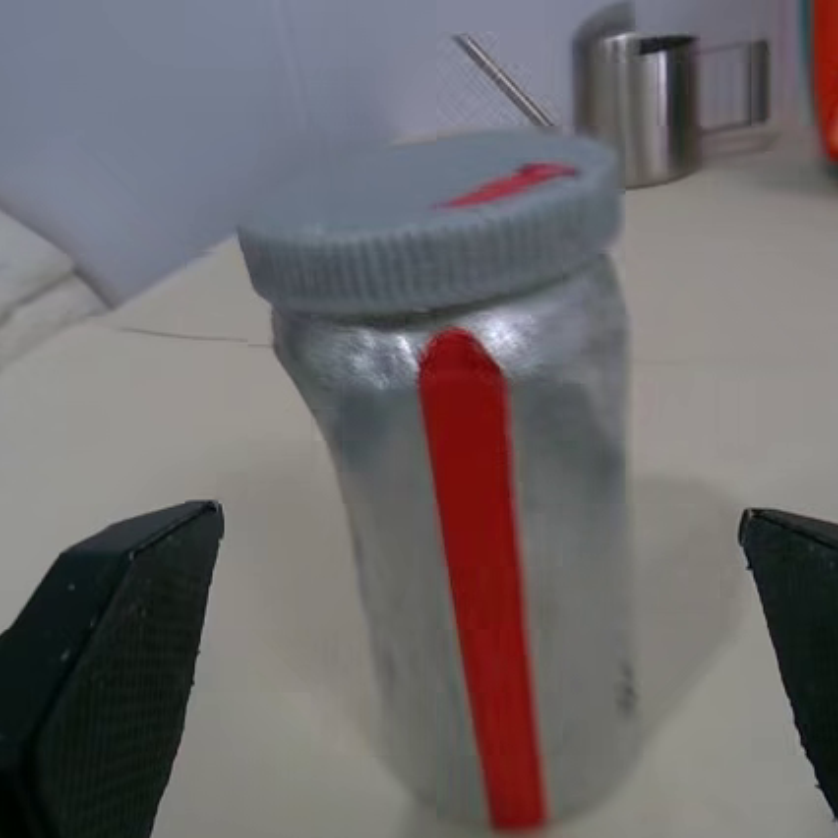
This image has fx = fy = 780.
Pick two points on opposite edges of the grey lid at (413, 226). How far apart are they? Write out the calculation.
True span ≈ 5.7 cm
Edge pixels: (241, 253), (621, 195)
Span in pixels = √((621 - 241)² + (253 - 195)²) = 384 px
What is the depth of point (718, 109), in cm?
48.7
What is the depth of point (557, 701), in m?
0.14
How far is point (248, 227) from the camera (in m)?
0.11
